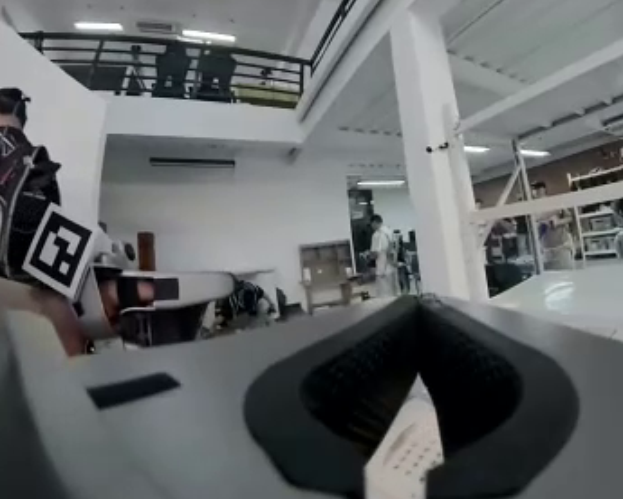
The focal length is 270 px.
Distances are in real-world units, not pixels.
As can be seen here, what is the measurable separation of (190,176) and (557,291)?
15.097 ft

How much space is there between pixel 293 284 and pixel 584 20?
5003 millimetres

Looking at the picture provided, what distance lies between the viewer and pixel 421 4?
1.003 metres

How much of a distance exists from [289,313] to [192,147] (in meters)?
2.884

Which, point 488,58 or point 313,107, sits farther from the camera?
point 313,107

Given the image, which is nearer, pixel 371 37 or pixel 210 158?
pixel 371 37

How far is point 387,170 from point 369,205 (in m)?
0.784

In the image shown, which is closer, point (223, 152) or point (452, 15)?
point (452, 15)

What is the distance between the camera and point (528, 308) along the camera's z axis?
2.920 ft

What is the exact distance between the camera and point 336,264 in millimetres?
4850

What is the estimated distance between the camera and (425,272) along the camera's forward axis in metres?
1.290

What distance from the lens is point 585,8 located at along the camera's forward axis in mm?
760

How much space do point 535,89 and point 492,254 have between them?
20.180 feet

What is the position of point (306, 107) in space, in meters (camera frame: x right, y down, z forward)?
(-0.147, -1.636, 3.025)

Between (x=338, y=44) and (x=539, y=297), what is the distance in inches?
88.70

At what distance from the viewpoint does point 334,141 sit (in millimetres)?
4020

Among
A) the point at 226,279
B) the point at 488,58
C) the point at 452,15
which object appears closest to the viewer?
the point at 226,279

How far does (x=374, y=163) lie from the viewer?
16.190 feet

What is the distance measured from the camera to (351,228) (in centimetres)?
488.0

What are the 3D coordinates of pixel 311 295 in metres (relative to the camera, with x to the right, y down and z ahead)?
(-0.009, 0.751, 4.771)

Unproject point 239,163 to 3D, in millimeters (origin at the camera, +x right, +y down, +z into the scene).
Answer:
(-1192, -1292, 4389)

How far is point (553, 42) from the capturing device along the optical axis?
124.0 centimetres

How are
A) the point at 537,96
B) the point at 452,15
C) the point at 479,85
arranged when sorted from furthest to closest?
the point at 479,85 → the point at 452,15 → the point at 537,96
